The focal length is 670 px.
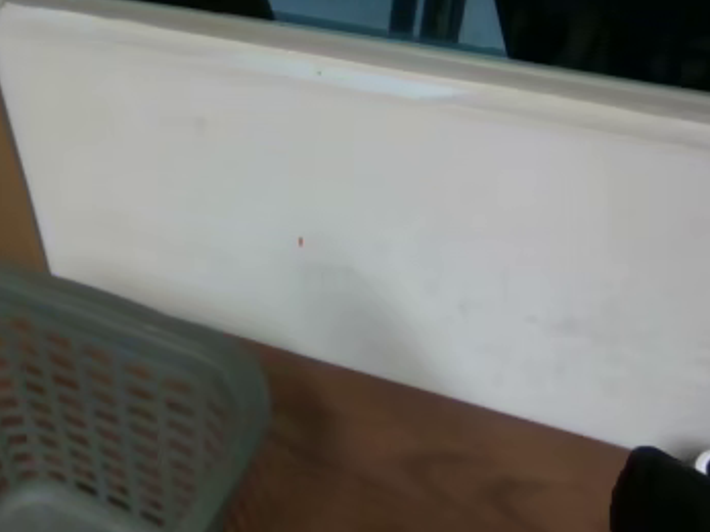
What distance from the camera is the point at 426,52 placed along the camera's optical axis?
0.578m

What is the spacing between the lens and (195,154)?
670 mm

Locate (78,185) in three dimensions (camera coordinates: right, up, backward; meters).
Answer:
(-0.323, 0.094, -0.745)

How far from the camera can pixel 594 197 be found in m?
0.579

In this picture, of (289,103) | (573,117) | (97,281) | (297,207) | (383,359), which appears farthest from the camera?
(97,281)

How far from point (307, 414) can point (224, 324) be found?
0.542 feet

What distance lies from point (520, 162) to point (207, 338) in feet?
1.012

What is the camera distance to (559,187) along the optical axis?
582 millimetres

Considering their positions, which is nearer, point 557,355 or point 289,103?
point 289,103

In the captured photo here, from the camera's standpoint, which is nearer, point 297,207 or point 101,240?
point 297,207

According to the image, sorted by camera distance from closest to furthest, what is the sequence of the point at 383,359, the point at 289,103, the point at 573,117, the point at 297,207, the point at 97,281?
1. the point at 573,117
2. the point at 289,103
3. the point at 297,207
4. the point at 383,359
5. the point at 97,281

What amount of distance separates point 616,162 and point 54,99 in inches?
21.77

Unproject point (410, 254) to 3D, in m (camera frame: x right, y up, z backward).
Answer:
(0.053, 0.012, -0.672)

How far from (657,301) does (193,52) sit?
1.578 ft

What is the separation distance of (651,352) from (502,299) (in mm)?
147

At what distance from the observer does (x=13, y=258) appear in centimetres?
76.4

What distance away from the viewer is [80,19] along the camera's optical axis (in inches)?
24.68

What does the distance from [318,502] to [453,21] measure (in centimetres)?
46.8

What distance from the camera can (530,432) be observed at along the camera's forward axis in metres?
0.756

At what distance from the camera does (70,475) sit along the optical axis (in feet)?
1.897

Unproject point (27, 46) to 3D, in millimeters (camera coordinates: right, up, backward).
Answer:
(-335, 225, -642)

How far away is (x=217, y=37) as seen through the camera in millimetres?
595

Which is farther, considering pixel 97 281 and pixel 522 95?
pixel 97 281
